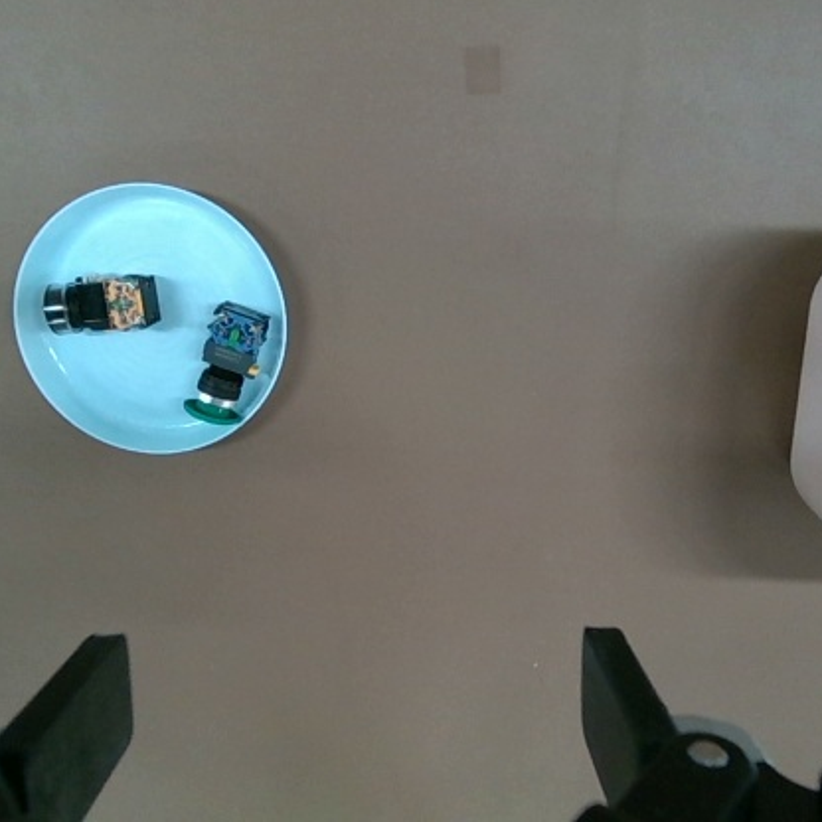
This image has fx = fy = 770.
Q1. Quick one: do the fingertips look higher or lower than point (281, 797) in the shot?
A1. higher

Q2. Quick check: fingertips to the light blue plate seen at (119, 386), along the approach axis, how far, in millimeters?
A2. 378

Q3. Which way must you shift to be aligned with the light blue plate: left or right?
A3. left

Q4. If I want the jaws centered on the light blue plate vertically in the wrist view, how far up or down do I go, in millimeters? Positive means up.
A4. +8

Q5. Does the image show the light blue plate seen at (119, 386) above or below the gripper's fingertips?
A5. above

